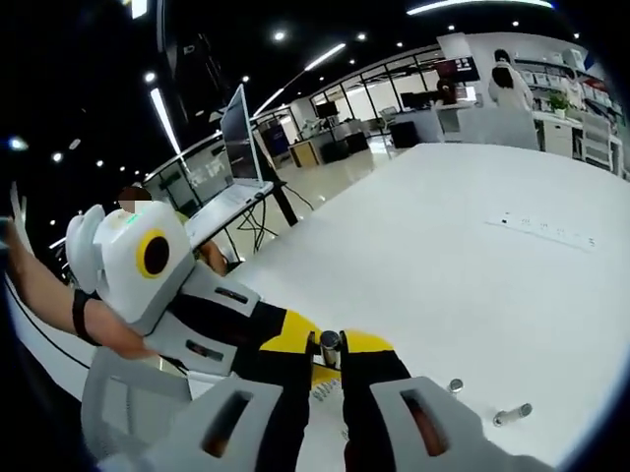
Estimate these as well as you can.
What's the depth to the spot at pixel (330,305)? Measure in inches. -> 11.7 inches
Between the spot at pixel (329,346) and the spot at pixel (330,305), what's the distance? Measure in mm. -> 199 millimeters
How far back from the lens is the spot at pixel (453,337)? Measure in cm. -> 18.2 centimeters
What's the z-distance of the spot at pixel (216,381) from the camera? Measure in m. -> 0.088 meters
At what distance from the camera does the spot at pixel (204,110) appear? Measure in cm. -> 372.8 centimeters
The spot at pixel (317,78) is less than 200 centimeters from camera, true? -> no
